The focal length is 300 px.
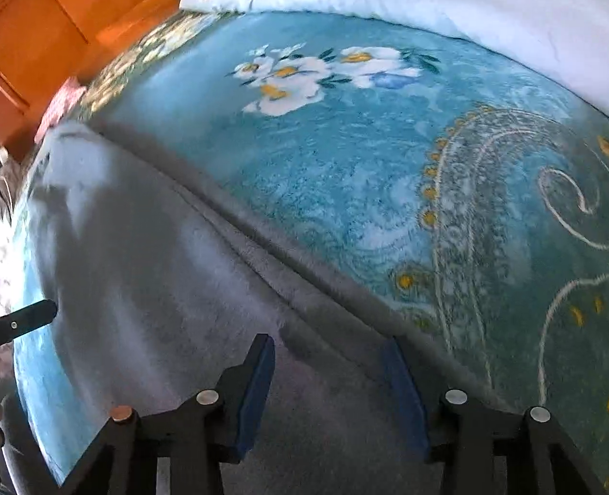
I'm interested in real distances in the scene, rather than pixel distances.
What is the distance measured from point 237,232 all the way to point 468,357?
0.434 ft

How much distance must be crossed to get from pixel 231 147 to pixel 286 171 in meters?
0.064

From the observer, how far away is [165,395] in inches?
4.87

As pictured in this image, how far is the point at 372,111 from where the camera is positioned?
19.6 cm

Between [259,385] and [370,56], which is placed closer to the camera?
[259,385]

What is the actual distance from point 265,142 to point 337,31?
20.5 cm

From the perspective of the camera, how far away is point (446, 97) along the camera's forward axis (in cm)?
18.4

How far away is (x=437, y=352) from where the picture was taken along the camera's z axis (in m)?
0.111

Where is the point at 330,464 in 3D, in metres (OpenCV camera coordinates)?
(0.008, 0.087, 0.094)

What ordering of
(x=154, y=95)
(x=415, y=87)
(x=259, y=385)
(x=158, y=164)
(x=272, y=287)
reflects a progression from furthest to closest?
(x=154, y=95) → (x=158, y=164) → (x=415, y=87) → (x=272, y=287) → (x=259, y=385)

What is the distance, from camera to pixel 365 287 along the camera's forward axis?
5.45 inches

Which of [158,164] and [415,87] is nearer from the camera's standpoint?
[415,87]

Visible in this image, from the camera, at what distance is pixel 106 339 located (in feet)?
0.489

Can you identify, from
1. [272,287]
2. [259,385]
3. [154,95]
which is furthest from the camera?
[154,95]

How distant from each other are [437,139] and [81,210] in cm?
31.1

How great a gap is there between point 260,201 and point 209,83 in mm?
225

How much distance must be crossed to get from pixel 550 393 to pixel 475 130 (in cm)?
16.6

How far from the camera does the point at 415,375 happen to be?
8.0cm

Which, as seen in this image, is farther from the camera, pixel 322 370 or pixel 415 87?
pixel 415 87

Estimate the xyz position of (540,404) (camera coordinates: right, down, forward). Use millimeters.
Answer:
(105, 70, 86)

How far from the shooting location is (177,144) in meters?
0.254

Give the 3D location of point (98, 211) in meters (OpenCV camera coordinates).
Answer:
(-0.184, -0.034, 0.213)

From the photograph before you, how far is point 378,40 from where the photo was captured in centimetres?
24.8
